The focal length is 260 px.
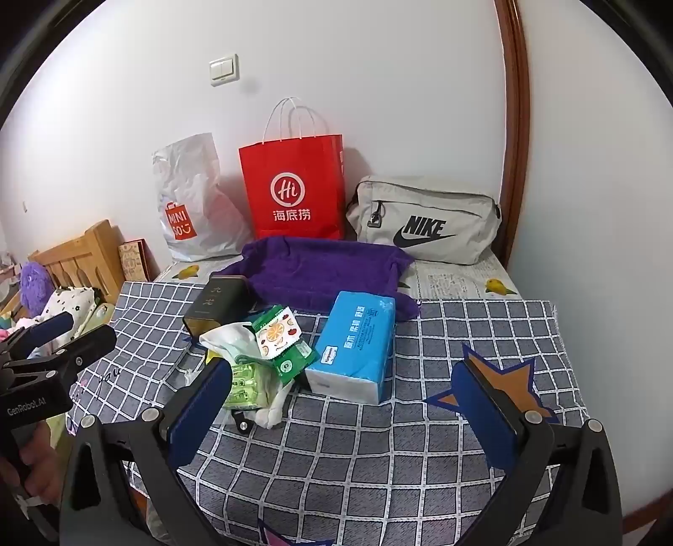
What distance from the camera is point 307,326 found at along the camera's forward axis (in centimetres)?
42.6

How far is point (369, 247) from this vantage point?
0.576 meters

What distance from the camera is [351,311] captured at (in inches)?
14.22

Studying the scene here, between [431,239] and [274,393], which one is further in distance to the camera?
[431,239]

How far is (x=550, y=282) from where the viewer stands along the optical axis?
490 millimetres

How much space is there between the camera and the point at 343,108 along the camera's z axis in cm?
55.2

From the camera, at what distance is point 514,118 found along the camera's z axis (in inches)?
18.77

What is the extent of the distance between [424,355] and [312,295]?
205mm

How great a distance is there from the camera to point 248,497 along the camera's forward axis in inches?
7.77

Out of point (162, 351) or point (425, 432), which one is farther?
point (162, 351)

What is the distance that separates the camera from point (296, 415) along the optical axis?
11.37 inches

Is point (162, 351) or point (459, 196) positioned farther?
point (459, 196)

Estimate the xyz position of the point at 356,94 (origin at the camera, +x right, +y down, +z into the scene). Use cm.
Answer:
(3.8, -49.0, 52.9)

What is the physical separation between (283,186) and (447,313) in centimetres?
44.6

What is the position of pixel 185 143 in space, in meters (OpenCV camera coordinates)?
(-0.349, -0.319, 0.433)

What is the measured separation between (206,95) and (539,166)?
93.5 cm

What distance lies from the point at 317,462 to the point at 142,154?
38.85 inches

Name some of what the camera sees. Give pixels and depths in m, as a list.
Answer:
- dark tin [217,305]: 0.381 m
- purple towel [324,271]: 0.549 m
- fruit-print sachet [278,332]: 0.334 m
- green packet [244,384]: 0.281 m
- white cloth [229,336]: 0.334 m
- blue tissue pack [356,340]: 0.315 m
